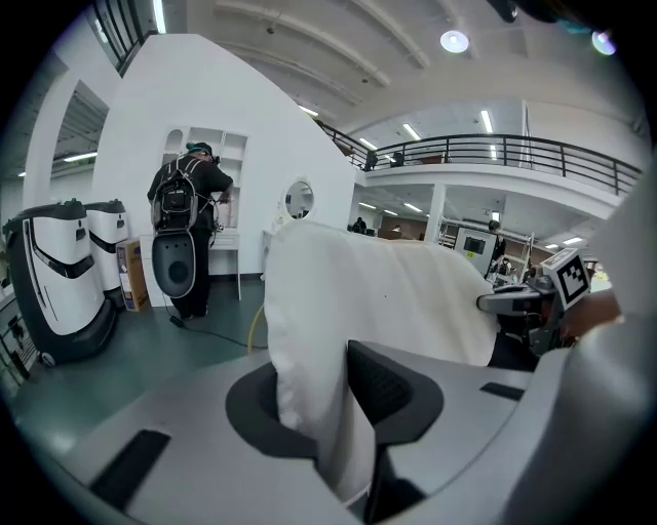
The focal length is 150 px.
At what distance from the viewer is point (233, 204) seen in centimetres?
156.5

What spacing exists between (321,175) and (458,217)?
242.23 inches

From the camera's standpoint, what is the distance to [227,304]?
140.7 centimetres

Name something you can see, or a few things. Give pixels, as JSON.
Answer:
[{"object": "fabric", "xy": [329, 339]}]

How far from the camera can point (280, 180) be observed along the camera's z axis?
6.053ft

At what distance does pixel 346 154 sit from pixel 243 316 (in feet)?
14.932

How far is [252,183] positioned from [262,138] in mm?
590

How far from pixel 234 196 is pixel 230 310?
126.7cm

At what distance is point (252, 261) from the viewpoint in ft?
6.491

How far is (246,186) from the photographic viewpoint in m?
1.625

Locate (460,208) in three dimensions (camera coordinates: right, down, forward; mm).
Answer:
(4282, -1925, 4115)

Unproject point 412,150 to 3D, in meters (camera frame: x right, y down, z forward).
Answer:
(2.304, -3.344, 3.539)

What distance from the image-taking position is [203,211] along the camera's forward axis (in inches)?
35.75

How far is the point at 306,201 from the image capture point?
7.082ft

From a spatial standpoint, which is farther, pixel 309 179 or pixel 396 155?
pixel 396 155

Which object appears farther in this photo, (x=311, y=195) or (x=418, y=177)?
(x=418, y=177)

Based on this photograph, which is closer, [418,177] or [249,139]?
[249,139]

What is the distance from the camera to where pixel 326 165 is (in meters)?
2.146
